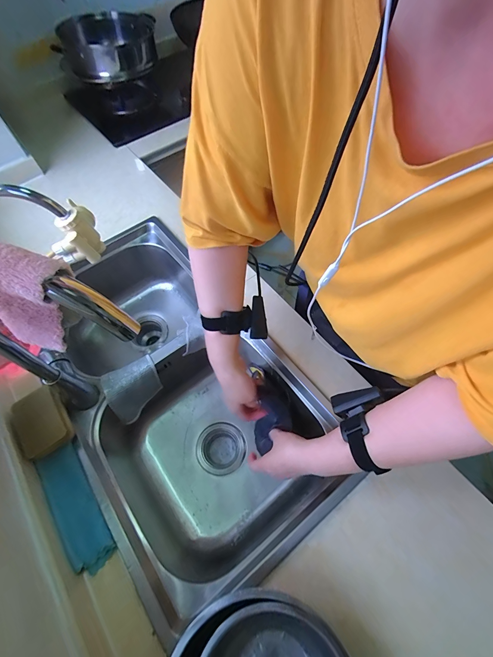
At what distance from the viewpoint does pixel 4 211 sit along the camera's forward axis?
0.49 m

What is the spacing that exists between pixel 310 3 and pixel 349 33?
0.100ft

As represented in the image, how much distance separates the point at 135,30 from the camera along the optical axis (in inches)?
38.68

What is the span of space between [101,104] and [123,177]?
1.879 ft

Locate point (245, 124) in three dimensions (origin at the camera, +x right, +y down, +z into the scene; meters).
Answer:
(0.000, -0.176, 0.257)

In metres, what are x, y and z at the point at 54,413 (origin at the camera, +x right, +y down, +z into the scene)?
(-0.314, 0.139, 0.484)

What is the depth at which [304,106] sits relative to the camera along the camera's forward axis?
23.2 centimetres

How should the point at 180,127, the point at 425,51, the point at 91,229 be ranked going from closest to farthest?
the point at 425,51 < the point at 91,229 < the point at 180,127

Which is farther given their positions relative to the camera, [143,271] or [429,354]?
[143,271]

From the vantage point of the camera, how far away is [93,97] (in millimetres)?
1129

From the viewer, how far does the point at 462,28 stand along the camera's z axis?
0.16 metres

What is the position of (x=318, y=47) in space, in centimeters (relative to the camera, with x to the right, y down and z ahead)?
(4.8, -18.9, 20.1)

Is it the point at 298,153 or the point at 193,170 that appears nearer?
the point at 298,153

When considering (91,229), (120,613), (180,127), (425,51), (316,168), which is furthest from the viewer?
(180,127)

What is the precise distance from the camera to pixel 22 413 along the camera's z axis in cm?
49.0

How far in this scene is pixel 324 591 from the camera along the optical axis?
0.41 m

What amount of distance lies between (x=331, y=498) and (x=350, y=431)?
0.16 meters

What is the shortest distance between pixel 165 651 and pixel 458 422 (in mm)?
463

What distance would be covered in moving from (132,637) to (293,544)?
0.24m

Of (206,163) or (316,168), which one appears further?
(206,163)

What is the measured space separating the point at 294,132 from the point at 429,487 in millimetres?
518

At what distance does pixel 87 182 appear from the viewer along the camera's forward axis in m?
0.84

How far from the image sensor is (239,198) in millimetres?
326
